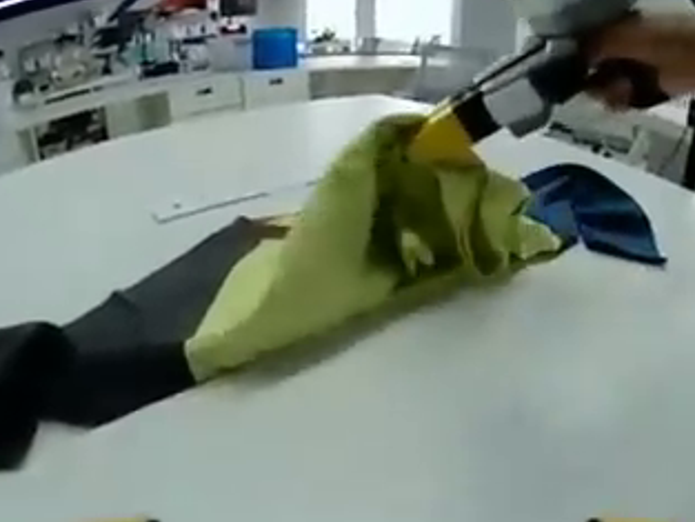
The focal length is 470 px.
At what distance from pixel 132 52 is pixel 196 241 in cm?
589.6

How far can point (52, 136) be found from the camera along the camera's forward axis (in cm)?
398.1

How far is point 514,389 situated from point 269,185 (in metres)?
0.394

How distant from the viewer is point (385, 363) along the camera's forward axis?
26.6cm

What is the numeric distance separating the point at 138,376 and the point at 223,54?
2.965m

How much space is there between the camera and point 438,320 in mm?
303

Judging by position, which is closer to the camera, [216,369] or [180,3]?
[216,369]

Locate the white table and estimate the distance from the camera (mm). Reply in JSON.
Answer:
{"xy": [371, 452], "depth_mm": 208}

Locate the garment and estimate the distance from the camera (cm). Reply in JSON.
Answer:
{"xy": [305, 263], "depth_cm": 28.8}

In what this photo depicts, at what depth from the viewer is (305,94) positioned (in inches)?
101.01

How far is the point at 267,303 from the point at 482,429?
14.2 centimetres

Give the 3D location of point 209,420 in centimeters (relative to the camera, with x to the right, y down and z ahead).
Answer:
(-7.2, 8.1, 22.6)

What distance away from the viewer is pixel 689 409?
21.8 centimetres

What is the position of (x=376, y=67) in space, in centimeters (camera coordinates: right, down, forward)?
(18.2, -132.5, 301.5)

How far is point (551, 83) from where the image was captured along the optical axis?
0.232 m

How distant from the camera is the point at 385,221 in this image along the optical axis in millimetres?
327

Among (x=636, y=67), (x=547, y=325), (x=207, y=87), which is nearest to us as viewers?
(x=636, y=67)

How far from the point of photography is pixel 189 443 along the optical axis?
0.699 ft

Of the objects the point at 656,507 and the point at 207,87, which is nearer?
the point at 656,507
